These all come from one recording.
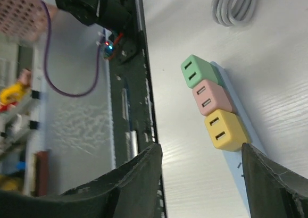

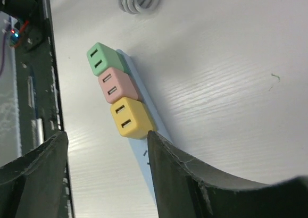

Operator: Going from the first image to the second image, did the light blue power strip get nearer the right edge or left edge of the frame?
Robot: Left edge
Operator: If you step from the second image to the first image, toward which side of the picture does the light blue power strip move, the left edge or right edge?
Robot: Right edge
